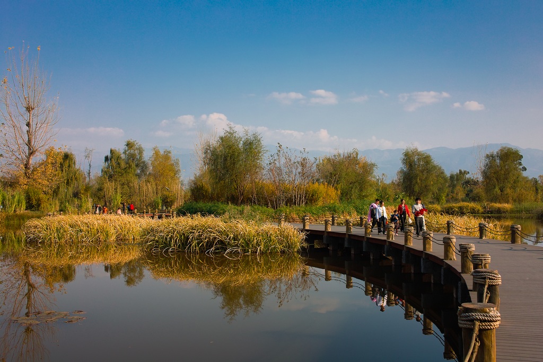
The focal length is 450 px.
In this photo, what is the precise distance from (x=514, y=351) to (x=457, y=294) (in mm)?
4436

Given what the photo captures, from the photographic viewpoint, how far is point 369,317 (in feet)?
32.5

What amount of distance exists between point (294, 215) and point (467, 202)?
25.5 m

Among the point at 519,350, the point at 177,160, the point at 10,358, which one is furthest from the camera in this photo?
the point at 177,160

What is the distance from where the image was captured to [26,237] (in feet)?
69.1

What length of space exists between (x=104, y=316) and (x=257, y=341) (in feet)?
12.3

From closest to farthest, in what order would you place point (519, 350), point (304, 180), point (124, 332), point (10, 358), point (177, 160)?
point (519, 350), point (10, 358), point (124, 332), point (304, 180), point (177, 160)

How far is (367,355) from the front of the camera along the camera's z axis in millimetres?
7570

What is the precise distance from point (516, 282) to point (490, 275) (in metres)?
3.34

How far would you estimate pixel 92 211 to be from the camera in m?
28.9

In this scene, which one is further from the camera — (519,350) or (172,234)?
(172,234)

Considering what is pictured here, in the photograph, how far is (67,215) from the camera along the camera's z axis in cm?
2283

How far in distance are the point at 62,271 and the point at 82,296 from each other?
3868 mm

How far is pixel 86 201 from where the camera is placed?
29.4 meters

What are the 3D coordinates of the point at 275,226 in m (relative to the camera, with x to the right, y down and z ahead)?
(0.16, 1.88, 18.38)

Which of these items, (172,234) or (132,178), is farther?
(132,178)

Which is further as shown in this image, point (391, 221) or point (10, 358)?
point (391, 221)

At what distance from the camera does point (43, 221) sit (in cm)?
2127

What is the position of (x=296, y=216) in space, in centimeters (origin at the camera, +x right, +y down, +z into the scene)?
(132, 190, 2391)

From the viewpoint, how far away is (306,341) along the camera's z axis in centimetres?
815

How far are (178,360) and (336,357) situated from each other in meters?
2.61

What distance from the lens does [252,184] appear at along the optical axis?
27.5 metres

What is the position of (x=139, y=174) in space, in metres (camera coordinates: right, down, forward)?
(-17.88, -0.93, 60.31)
